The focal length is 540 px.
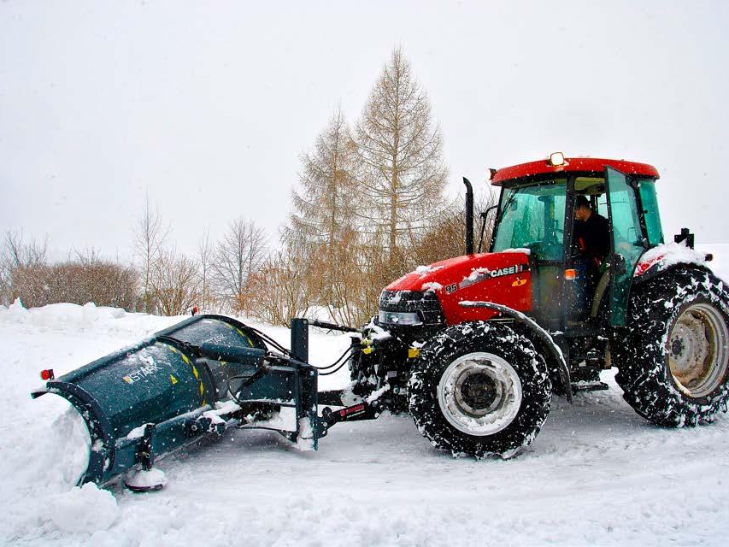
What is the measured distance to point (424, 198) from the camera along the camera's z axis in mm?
16829

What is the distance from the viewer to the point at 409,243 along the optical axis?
14167mm

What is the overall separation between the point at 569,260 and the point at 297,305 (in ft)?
31.3

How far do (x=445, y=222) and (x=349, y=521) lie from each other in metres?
10.4

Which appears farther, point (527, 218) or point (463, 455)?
point (527, 218)

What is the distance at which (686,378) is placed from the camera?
16.0 feet

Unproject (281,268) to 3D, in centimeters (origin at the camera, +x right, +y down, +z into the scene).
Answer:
(-205, -12, 1336)

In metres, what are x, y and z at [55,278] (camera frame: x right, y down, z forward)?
(-10.49, 0.16, 18.54)

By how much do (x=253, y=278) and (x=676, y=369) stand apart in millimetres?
10628

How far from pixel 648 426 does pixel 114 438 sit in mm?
4281

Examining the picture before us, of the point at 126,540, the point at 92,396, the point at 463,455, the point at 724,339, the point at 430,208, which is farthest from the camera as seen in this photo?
the point at 430,208

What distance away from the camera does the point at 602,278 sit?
4.65m

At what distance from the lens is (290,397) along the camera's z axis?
13.9ft

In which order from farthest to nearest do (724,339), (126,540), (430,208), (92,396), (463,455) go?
(430,208) → (724,339) → (463,455) → (92,396) → (126,540)

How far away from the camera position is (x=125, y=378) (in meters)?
3.70

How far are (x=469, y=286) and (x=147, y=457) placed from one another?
267cm

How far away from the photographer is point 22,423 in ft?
16.5

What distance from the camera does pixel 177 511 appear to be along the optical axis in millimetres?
2987

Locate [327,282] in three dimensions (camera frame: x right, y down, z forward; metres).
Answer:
(-0.88, 0.21, 12.94)

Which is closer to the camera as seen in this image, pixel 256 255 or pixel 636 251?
pixel 636 251

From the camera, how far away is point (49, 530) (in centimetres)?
284

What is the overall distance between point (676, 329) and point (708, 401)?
0.66 m

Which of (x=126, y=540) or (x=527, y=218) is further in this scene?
(x=527, y=218)
